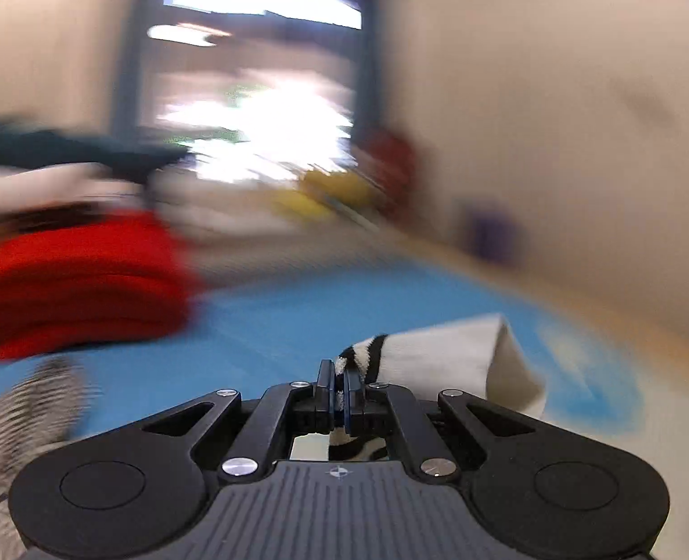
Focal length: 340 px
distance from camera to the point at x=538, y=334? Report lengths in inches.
24.8 inches
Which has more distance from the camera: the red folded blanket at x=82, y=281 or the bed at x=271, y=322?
the bed
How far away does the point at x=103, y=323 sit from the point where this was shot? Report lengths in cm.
58.1 centimeters
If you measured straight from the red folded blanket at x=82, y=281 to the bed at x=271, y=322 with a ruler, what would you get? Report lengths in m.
0.426 meters
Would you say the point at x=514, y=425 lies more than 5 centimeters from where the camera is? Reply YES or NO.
YES
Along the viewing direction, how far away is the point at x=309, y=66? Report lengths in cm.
204.8 centimeters
